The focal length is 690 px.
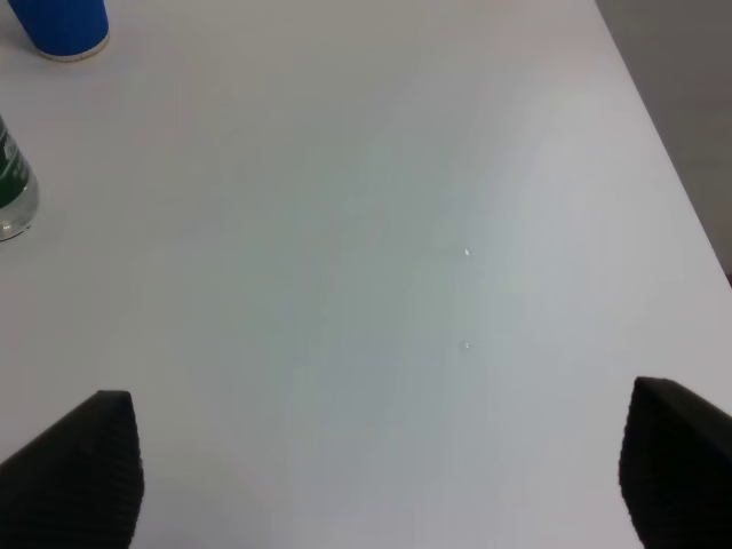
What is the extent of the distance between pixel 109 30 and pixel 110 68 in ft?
0.131

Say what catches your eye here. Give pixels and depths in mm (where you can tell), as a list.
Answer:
- blue cup [60,25]: 497 mm
- bottle [12,189]

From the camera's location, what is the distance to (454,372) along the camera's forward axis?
15.16 inches

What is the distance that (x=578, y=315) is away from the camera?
1.342 feet

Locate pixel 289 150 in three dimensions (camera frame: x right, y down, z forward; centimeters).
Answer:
(-5.1, -9.0, 48.3)

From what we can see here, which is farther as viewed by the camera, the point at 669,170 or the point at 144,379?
the point at 669,170

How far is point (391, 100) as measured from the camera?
0.515 meters

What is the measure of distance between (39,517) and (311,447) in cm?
27.8

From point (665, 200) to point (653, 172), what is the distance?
0.026 meters

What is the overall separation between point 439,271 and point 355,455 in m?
0.129

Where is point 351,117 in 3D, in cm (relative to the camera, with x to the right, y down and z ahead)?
(-0.8, -11.8, 50.3)

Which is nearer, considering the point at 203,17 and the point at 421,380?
the point at 421,380

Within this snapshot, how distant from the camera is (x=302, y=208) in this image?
1.484 ft

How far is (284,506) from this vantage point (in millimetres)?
340

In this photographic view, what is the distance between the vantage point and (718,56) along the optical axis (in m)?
0.727

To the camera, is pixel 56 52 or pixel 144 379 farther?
pixel 56 52

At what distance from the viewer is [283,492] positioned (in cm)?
34.4

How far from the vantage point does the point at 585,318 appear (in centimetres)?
40.7
